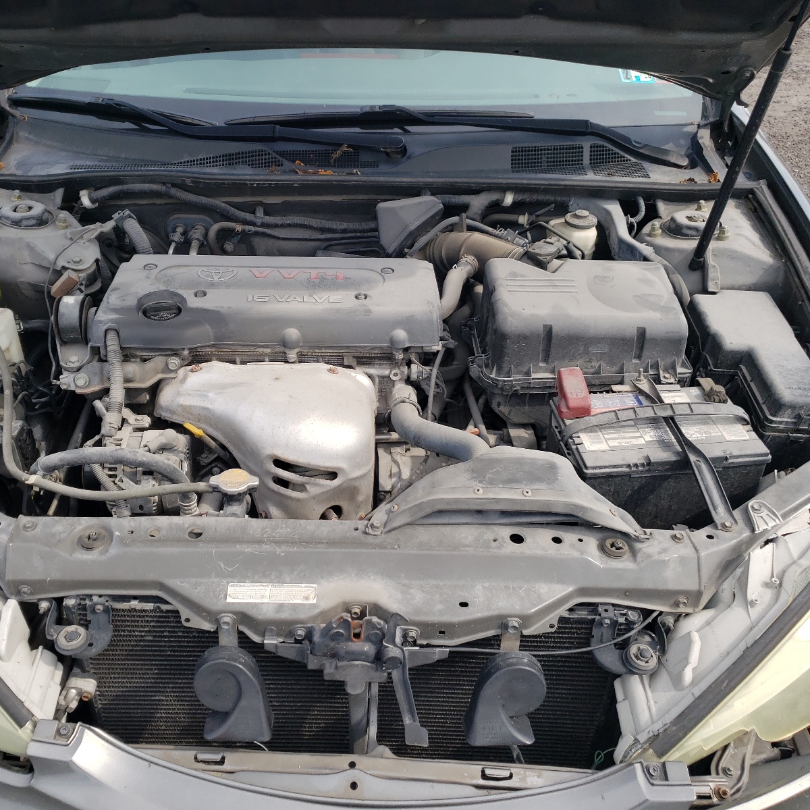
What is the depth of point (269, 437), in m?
1.122
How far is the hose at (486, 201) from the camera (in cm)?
152.1
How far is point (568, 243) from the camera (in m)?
1.379
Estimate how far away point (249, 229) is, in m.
1.424
